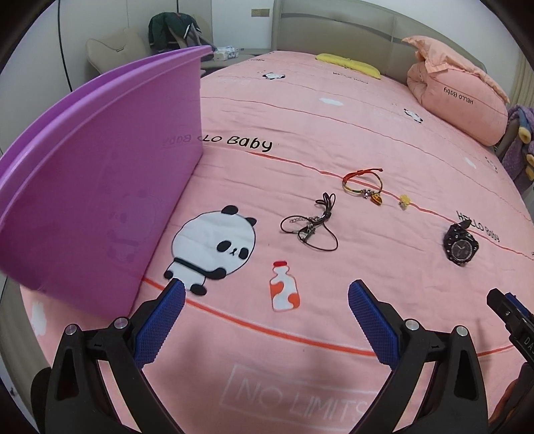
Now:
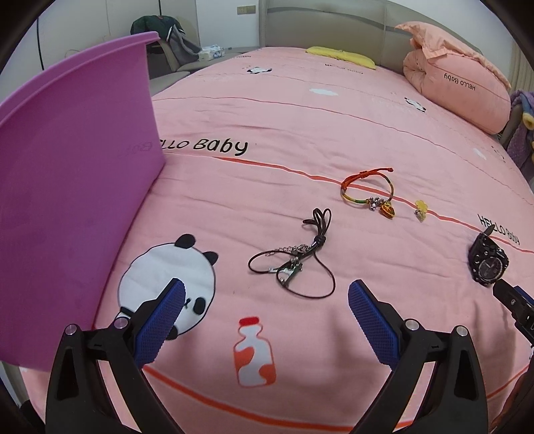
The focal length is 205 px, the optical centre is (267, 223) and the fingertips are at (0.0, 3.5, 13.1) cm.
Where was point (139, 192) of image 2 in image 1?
[185, 174]
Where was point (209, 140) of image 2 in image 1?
[240, 138]
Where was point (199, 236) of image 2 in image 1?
[240, 207]
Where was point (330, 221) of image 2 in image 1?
[334, 202]
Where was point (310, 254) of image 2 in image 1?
[320, 223]
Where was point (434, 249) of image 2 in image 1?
[412, 230]
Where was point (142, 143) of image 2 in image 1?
[183, 135]
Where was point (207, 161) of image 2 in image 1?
[239, 154]
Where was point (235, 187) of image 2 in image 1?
[264, 175]
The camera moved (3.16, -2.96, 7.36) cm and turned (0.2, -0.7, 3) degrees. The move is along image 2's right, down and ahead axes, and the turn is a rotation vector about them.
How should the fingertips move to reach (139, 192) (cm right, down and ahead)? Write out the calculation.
Match in image 1: (185, 174)
Lens distortion: too large to triangulate
Depth by eye ≈ 20.0 cm
Right of the camera ≈ -14.6 cm
Down from the camera ≈ -3.6 cm
From the fingertips = (right, down, depth) - fingertips = (-14.6, -3.6, 20.0) - (0.0, 3.5, 13.1) = (-14.6, -7.1, 6.9) cm
Between the fingers? no
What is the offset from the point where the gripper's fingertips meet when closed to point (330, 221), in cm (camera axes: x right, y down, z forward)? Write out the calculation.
Match in image 1: (334, 202)
Lens distortion: too large to triangulate
Depth by eye ≈ 19.3 cm
Right of the camera ≈ 6.1 cm
Down from the camera ≈ -0.2 cm
From the fingertips = (right, down, depth) - fingertips = (6.1, -0.2, 19.3) - (0.0, 3.5, 13.1) = (6.1, -3.7, 6.2) cm
Between the fingers? no
